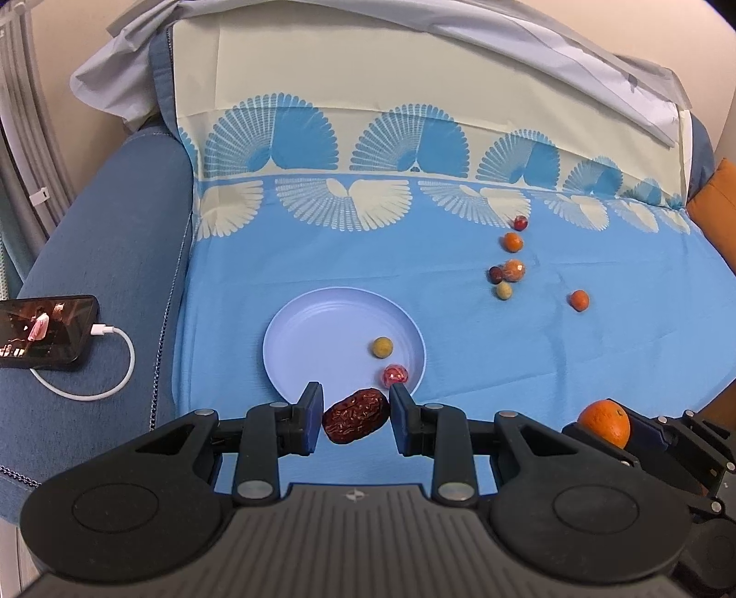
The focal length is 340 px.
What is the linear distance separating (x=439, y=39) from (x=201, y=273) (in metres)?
0.632

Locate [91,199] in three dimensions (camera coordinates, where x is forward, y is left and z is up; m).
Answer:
(0.366, 0.388, 0.156)

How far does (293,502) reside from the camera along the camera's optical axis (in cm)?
5.7

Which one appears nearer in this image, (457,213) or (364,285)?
(364,285)

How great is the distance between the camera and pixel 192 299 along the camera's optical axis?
1.472 feet

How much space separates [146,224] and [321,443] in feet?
1.179

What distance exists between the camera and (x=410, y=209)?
65.0cm

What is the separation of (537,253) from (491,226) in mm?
109

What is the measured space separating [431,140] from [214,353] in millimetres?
594

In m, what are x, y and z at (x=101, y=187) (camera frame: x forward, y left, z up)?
(0.389, 0.393, 0.182)

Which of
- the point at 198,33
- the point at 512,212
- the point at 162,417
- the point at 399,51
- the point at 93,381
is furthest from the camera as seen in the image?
the point at 512,212

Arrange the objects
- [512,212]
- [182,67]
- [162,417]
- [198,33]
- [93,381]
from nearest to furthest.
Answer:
[93,381]
[162,417]
[198,33]
[182,67]
[512,212]

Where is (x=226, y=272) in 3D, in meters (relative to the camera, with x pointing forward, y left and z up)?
(0.506, 0.207, 0.054)

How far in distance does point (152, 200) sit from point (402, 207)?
1.487 feet

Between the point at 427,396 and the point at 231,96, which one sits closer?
the point at 427,396

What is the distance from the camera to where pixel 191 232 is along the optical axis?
543 mm

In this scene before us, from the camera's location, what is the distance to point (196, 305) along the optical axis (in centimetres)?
44.5

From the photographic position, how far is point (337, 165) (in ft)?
2.134

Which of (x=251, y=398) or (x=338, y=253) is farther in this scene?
(x=338, y=253)

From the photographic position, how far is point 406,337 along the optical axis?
0.444 m

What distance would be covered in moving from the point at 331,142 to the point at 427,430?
25.11 inches

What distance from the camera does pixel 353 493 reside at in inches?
2.37

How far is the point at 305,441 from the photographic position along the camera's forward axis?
9.8 cm
